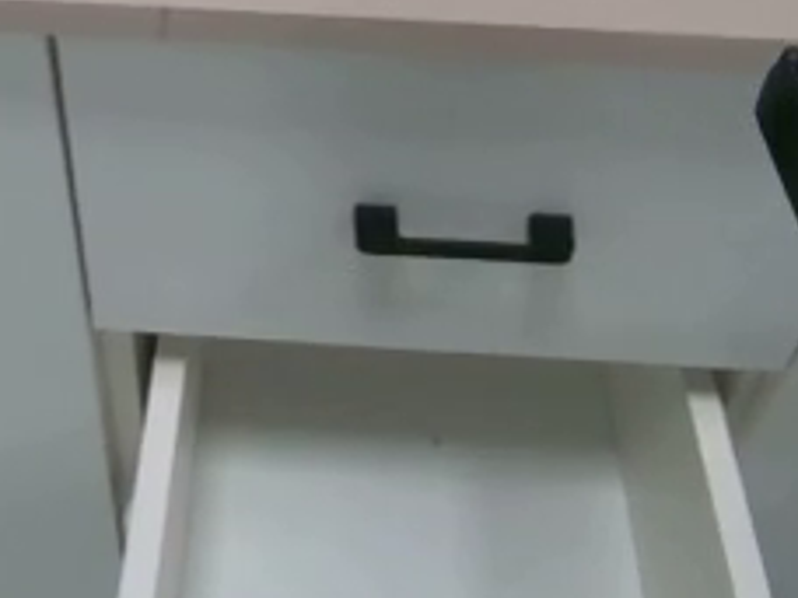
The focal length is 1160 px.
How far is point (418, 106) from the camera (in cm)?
49.6
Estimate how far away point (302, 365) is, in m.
0.810
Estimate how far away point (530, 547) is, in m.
0.732
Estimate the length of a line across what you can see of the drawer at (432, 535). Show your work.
True size ≈ 32.5 cm
Edges: (127, 535), (754, 535)
Apparent size = 754 − 127 = 627 px
